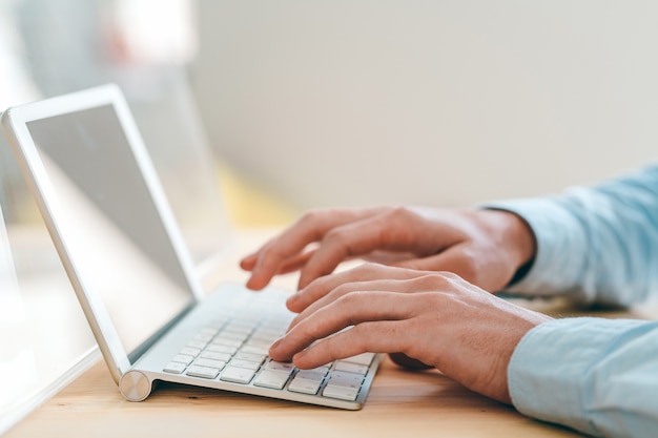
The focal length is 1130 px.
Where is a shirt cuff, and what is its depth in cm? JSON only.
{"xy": [549, 247], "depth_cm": 78.9}
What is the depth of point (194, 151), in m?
0.989
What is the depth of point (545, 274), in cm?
78.9
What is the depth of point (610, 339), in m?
0.568
